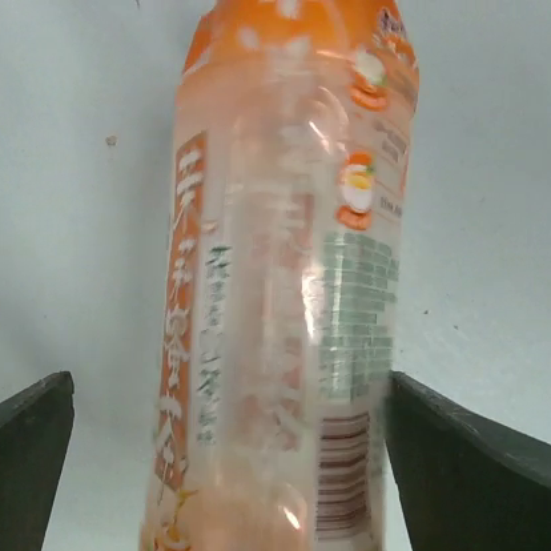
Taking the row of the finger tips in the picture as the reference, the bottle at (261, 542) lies below it.
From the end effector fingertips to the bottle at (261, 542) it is 5.2 cm.
